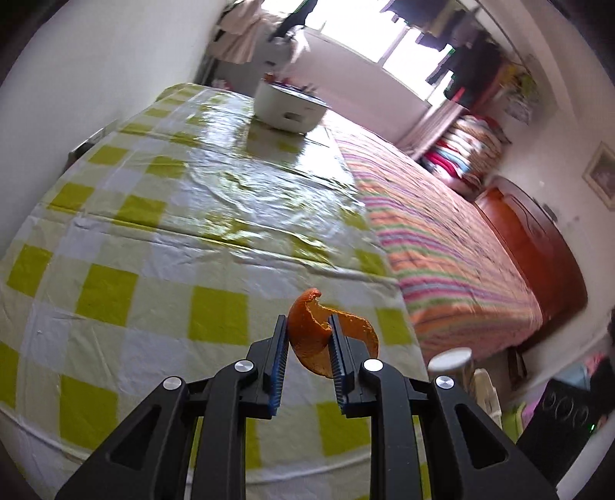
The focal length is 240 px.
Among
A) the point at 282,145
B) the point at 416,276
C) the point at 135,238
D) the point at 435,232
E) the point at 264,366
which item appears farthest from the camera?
the point at 435,232

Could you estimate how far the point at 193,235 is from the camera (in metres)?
0.24

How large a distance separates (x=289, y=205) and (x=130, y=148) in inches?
11.43

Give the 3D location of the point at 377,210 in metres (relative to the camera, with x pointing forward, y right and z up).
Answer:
(0.551, 0.171, 0.124)

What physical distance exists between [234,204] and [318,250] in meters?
0.13

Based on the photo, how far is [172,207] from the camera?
248mm

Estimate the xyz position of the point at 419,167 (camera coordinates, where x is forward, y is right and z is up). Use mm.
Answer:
(1438, 795, 666)

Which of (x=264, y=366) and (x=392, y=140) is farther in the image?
(x=392, y=140)

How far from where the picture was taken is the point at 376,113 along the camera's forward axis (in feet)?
7.45

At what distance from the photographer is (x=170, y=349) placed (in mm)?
159

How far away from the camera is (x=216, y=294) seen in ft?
0.69

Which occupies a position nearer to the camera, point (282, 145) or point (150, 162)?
point (150, 162)

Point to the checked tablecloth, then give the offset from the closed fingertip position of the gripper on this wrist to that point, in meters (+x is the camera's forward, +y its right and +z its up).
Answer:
(115, 231), offset (0.058, -0.203, 0.067)

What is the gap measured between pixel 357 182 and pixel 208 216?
48.0 centimetres

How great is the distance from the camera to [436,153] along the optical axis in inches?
89.20

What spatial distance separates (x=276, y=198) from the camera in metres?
0.36

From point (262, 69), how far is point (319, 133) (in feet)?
4.37

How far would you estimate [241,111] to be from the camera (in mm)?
566
